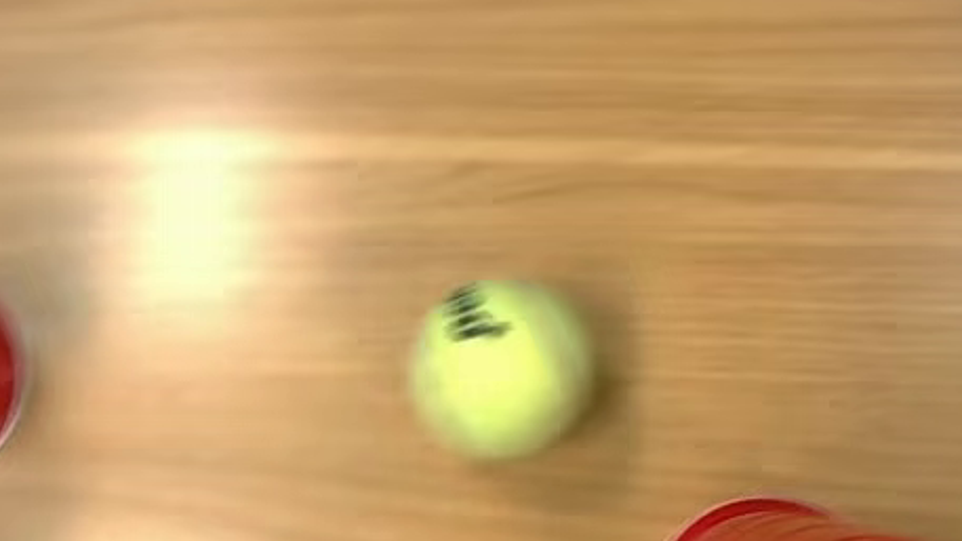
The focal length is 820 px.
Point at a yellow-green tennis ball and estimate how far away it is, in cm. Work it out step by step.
Position in the image: (497, 367)
Edges: (409, 370), (596, 370)
Size in pixels = 596 − 409 = 187 px
Actual size ≈ 6.7 cm
Depth = focal length × actual size ÷ size in pixels = 820 × 6.7 ÷ 187 = 29.4 cm
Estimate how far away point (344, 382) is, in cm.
33.6
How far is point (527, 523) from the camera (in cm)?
31.8
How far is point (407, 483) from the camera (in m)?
0.325
